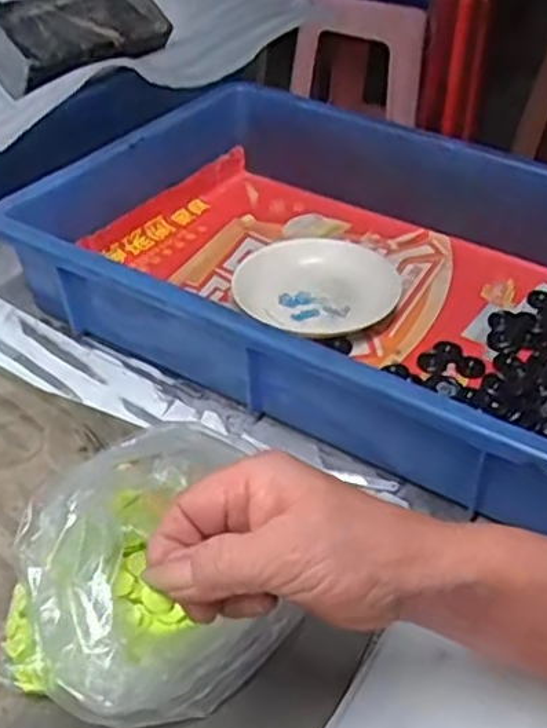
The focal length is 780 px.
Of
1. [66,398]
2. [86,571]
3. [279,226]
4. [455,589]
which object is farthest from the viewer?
[279,226]

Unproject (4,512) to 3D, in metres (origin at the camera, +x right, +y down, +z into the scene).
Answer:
(-0.148, 0.083, 0.431)

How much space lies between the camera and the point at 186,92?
69.4 cm

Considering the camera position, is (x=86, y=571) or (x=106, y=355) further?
(x=106, y=355)

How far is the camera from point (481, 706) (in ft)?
1.07

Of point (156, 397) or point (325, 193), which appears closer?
point (156, 397)

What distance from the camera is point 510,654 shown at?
11.78 inches

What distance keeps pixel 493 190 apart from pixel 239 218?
0.671ft

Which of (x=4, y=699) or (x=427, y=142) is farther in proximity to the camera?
(x=427, y=142)

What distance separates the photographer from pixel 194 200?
0.68 m

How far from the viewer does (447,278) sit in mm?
605

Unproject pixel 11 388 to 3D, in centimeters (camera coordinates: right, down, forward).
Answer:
(-16.8, 1.7, 51.2)

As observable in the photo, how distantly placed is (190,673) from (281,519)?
4.13 inches

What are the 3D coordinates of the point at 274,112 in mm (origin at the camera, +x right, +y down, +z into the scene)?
(2, -205, 681)

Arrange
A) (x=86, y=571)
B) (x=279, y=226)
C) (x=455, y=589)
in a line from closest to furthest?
(x=455, y=589) < (x=86, y=571) < (x=279, y=226)

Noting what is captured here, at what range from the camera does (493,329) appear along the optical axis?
546 millimetres

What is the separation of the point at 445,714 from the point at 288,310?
314 mm

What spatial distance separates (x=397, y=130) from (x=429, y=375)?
215 millimetres

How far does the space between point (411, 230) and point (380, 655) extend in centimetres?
38.7

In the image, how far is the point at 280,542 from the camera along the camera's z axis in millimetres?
269

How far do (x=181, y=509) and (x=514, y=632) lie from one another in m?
0.14

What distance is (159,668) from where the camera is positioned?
333 millimetres

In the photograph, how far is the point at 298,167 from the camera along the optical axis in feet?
2.31
